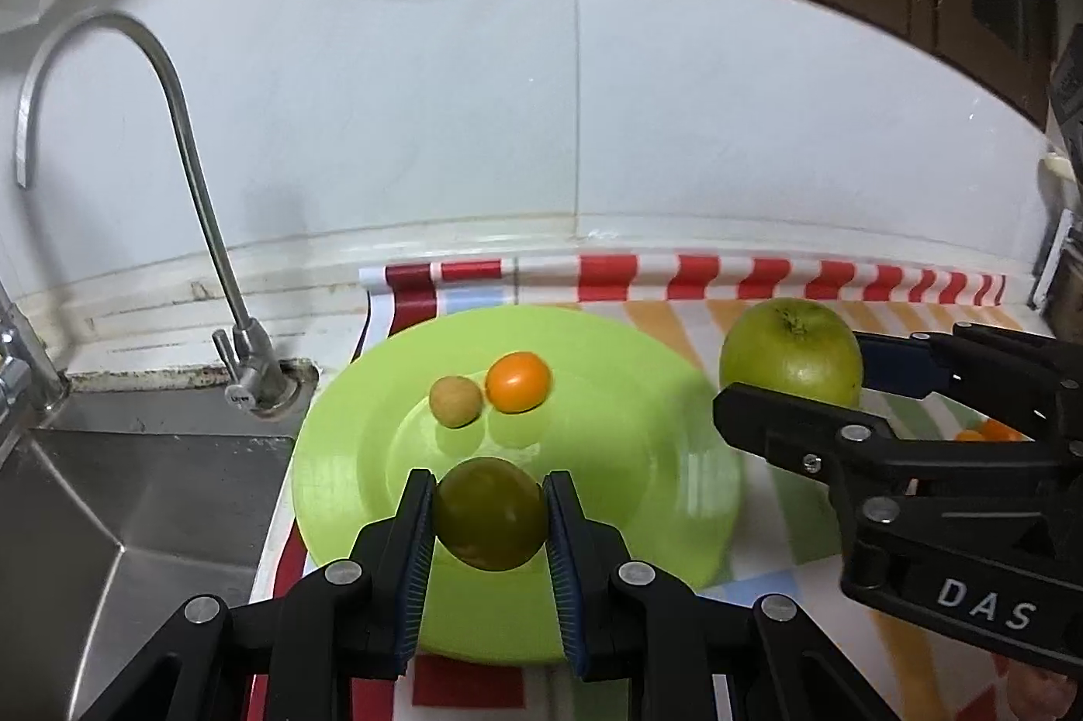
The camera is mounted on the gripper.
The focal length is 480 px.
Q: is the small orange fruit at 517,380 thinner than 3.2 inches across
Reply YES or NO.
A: YES
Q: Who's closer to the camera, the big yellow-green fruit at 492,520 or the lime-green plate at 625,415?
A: big yellow-green fruit
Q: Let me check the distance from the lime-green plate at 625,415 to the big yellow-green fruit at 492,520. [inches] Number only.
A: 6.6
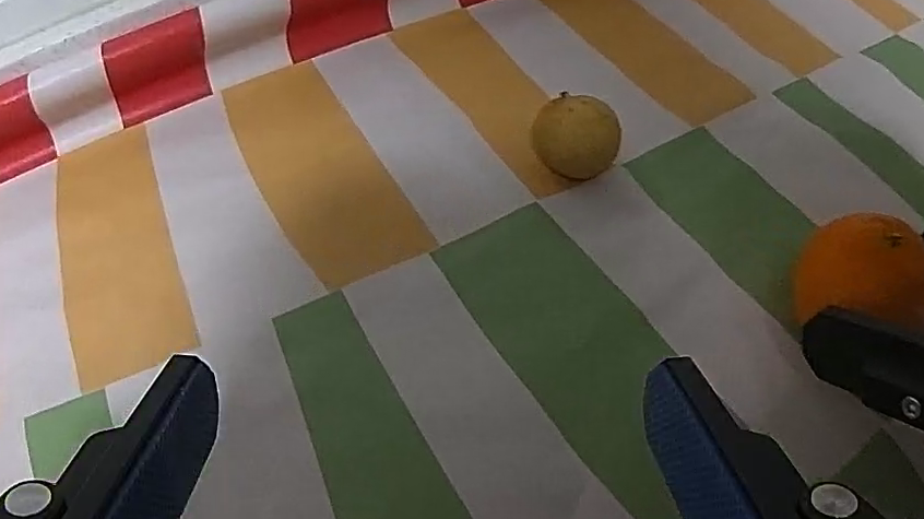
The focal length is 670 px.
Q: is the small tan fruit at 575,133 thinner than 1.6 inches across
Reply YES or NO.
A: YES
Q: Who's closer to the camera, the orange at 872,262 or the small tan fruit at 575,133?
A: orange
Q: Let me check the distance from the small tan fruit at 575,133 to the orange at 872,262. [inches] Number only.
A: 3.7
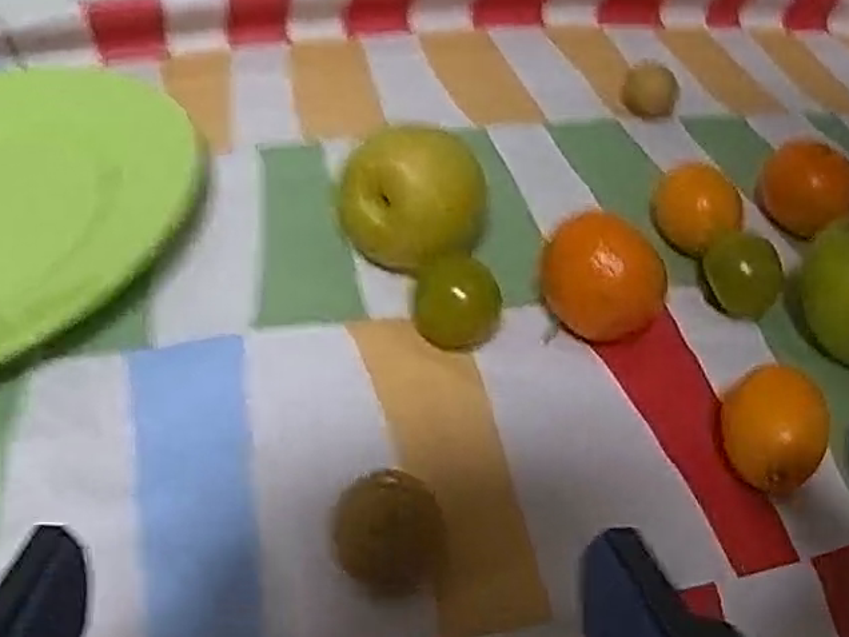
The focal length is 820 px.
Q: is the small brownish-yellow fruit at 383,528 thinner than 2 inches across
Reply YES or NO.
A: YES
